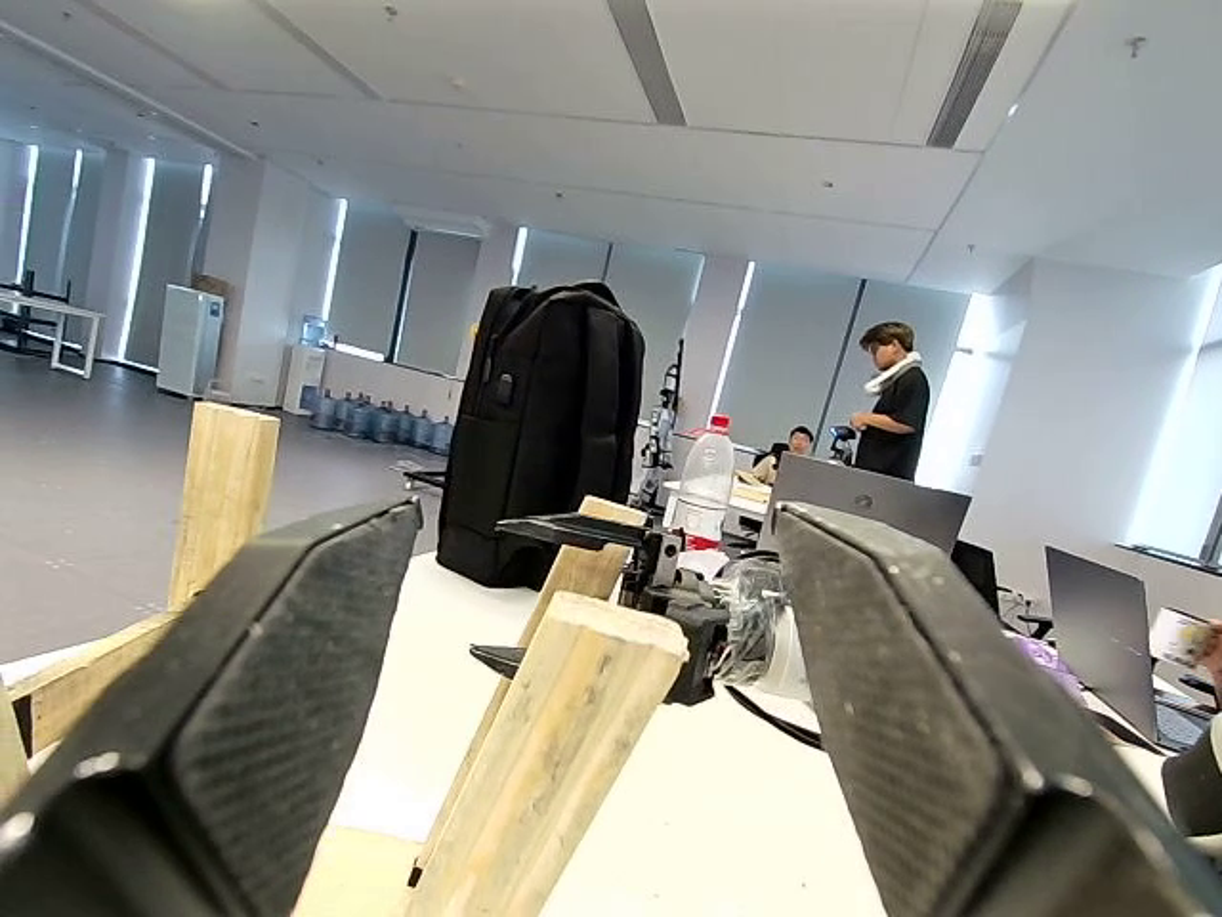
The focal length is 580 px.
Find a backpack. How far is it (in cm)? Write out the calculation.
Position in the image: (545, 430)
Opposite edges: (457, 420), (632, 448)
Size in the image = √((632 − 457)² + (448 − 420)²) = 177 px
Physical size ≈ 25.0 cm
Distance = focal length × physical size / size in the image = 580 × 25.0 / 177 = 81.9 cm
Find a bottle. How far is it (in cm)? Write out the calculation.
Position in the image: (707, 486)
Opposite edges: (682, 477), (732, 487)
Size in the image = √((732 − 682)² + (487 − 477)²) = 51 px
Physical size ≈ 8.2 cm
Distance = focal length × physical size / size in the image = 580 × 8.2 / 51 = 93.3 cm
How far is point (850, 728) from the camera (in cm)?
7.5
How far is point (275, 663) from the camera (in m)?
0.061
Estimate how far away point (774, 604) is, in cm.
29.4
